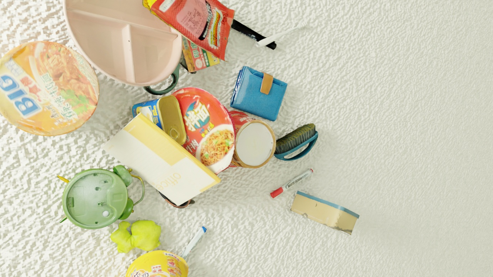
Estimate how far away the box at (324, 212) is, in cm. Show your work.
Edges: (293, 199), (355, 224)
Actual size across the line of sight ≈ 17.4 cm
Apparent size = √((355 − 293)² + (224 − 199)²) = 67 px
Focal length ≈ 350 px
Distance from the camera = focal length × actual size / apparent size = 350 × 17.4 / 67 = 90.9 cm
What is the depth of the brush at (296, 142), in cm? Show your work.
Edges: (274, 156), (317, 132)
Actual size across the line of sight ≈ 13.0 cm
Apparent size = √((317 − 274)² + (156 − 132)²) = 49 px
Distance from the camera = focal length × actual size / apparent size = 350 × 13.0 / 49 = 92.9 cm
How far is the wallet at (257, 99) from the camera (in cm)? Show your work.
Edges: (235, 85), (282, 101)
Actual size across the line of sight ≈ 12.1 cm
Apparent size = √((282 − 235)² + (101 − 85)²) = 50 px
Distance from the camera = focal length × actual size / apparent size = 350 × 12.1 / 50 = 84.7 cm
